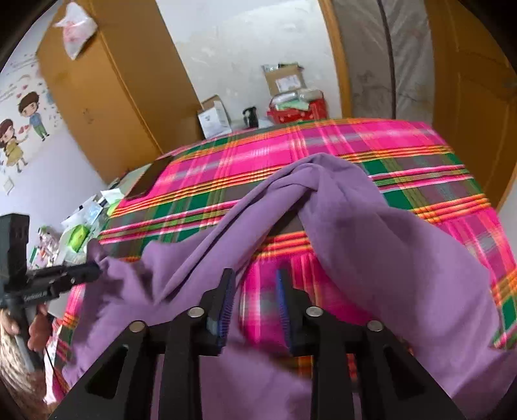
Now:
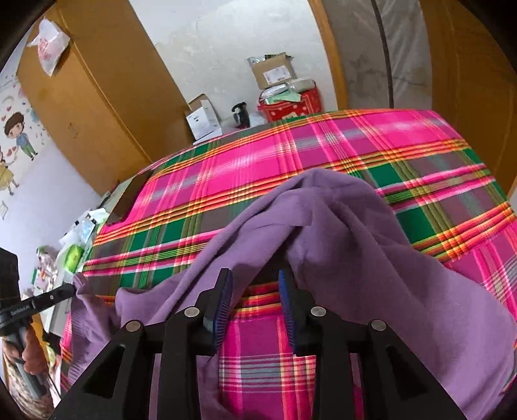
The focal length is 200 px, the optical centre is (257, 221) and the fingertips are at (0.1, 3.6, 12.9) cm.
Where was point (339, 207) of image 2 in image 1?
[339, 182]
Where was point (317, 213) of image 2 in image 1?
[323, 182]
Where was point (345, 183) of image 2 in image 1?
[344, 167]
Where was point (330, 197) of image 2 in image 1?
[332, 174]
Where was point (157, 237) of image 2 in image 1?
[182, 206]
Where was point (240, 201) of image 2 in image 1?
[259, 179]
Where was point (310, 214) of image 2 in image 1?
[317, 181]
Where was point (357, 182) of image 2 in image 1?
[353, 166]
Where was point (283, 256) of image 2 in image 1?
[296, 213]
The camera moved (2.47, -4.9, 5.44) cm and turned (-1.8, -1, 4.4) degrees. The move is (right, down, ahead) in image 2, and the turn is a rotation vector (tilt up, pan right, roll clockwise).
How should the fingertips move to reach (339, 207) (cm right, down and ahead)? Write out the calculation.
Same point in image 1: (339, 182)
Lens distortion: too large to triangulate
Depth: about 14.5 cm
Right of the camera: about 6.4 cm
Down from the camera: about -1.1 cm
From the fingertips = (right, down, depth) - fingertips = (6.4, -1.1, 14.5) - (0.1, 3.6, 12.9) = (6.3, -4.7, 1.6) cm
Is that point where the fingertips would close? no
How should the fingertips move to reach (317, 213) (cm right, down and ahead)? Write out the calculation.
Same point in image 1: (323, 182)
Lens distortion: too large to triangulate
Depth: about 13.8 cm
Right of the camera: about 4.3 cm
Down from the camera: about -0.6 cm
From the fingertips = (right, down, depth) - fingertips = (4.3, -0.6, 13.8) - (0.1, 3.6, 12.9) = (4.2, -4.2, 0.9) cm
Is that point where the fingertips would close? no
